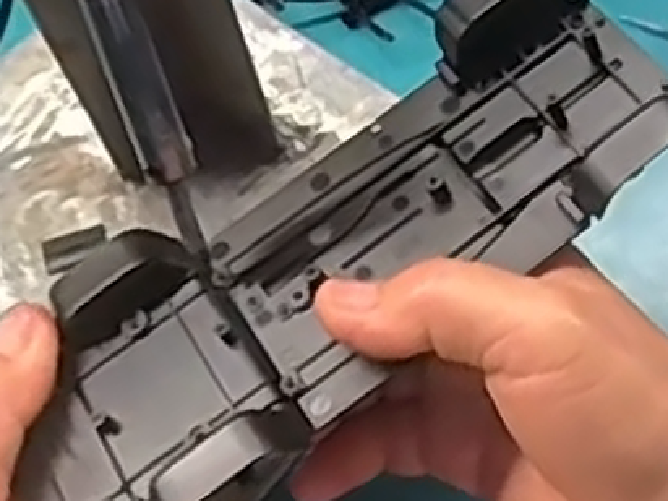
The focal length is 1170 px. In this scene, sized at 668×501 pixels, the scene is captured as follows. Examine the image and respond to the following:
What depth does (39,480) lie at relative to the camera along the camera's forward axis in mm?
309

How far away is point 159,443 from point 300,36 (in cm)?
19.4

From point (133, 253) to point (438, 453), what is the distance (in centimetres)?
10.0

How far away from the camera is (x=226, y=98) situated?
1.327ft

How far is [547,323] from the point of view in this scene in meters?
0.270

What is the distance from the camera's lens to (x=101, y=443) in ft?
1.016

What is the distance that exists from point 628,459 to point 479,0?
132mm

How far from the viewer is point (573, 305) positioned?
0.897 ft

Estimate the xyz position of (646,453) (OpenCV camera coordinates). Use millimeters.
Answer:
(73, 48, 270)

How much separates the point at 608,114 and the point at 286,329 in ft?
0.335

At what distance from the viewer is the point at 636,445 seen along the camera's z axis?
0.887 feet

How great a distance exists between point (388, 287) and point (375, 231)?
0.032m

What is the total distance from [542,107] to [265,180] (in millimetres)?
134

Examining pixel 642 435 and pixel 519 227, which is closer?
pixel 642 435

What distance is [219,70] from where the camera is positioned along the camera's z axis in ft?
1.286

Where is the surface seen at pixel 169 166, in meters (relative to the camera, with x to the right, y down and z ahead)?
(-0.039, -0.021, 0.298)

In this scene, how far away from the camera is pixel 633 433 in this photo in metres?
0.270

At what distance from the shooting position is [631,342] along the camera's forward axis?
275mm

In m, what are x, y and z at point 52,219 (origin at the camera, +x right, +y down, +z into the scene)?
(-0.094, -0.012, 0.427)
